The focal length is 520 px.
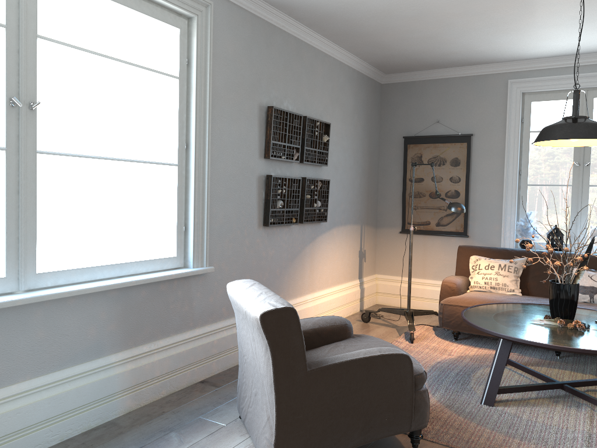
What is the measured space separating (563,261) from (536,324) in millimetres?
1647

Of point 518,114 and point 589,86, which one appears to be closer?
point 589,86

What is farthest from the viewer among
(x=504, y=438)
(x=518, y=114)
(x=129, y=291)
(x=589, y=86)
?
(x=518, y=114)

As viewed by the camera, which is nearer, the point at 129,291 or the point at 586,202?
the point at 129,291

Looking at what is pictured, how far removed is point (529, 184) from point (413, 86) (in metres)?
1.71

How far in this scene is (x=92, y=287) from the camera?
2.72 metres

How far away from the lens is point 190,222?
3.45 metres

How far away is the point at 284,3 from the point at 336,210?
83.3 inches

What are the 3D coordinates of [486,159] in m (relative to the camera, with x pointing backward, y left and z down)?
(-5.62, -2.04, -0.66)

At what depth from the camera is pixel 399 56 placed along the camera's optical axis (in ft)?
17.5

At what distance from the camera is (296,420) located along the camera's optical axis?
7.50 ft

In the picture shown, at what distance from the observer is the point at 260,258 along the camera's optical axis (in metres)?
4.16

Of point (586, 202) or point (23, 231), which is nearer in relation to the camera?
point (23, 231)

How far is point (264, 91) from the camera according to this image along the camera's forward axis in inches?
161

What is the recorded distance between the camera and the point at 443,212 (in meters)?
5.83

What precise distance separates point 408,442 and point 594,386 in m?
1.70

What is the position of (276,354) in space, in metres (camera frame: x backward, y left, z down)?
(-2.25, 0.10, 0.58)

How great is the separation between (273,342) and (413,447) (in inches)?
38.9

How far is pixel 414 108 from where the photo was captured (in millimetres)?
6013

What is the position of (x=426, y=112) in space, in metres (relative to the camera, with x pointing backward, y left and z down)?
(-5.94, -1.47, -1.24)

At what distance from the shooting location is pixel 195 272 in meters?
3.40

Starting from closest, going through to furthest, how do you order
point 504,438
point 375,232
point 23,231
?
1. point 23,231
2. point 504,438
3. point 375,232

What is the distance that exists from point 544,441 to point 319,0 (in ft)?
10.6
